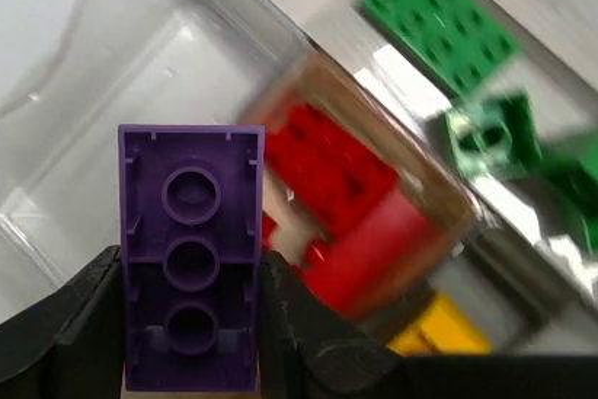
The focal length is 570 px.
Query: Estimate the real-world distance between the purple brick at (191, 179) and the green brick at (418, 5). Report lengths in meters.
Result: Roughly 0.164 meters in a straight line.
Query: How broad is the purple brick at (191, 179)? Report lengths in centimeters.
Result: Best guess: 3.0 centimeters.
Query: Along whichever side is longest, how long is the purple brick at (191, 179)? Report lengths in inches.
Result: It's 2.4 inches long.
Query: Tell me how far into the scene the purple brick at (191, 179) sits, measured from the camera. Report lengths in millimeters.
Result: About 128 millimeters from the camera.
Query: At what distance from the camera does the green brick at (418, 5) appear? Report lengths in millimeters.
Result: Maybe 240 millimeters.
